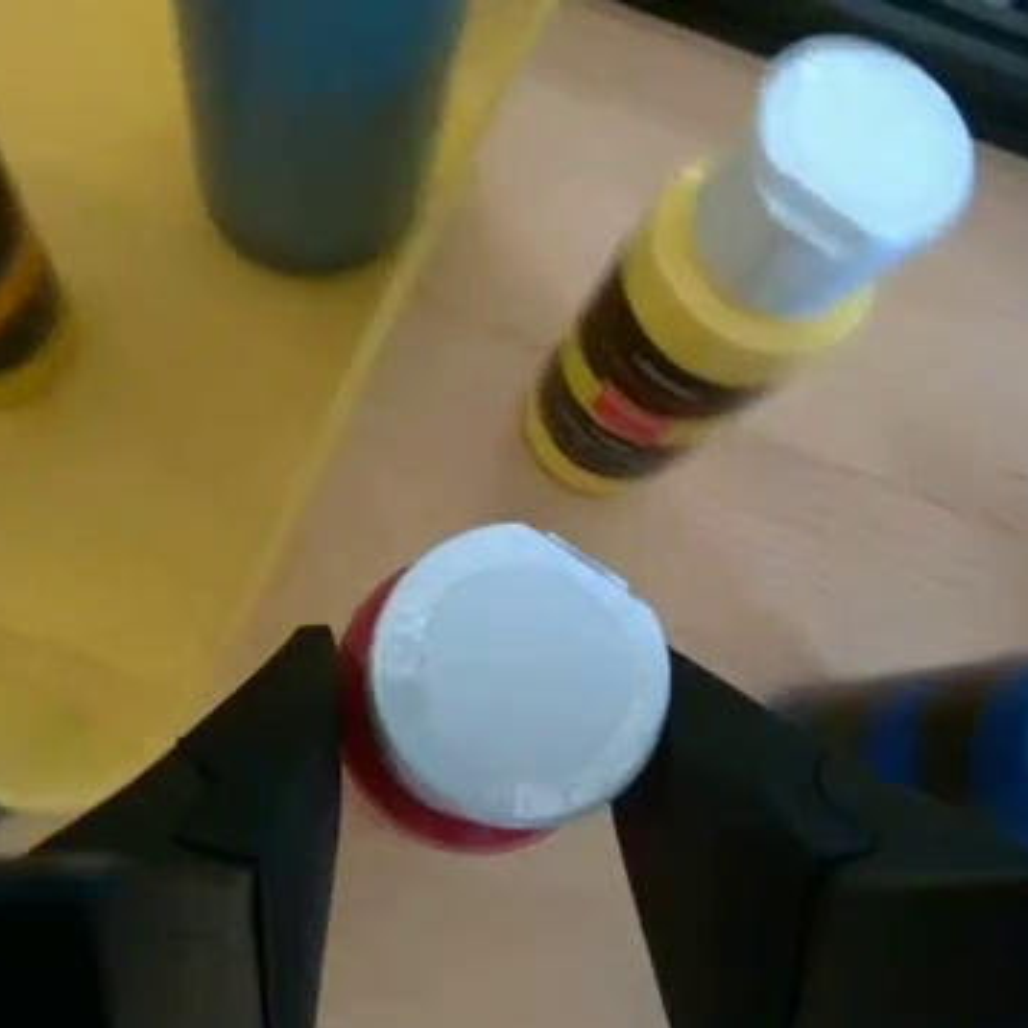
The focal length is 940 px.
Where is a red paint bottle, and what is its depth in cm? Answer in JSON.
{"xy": [502, 692], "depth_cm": 8.2}
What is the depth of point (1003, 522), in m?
0.21
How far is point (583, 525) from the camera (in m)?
0.20
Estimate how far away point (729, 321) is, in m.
0.13
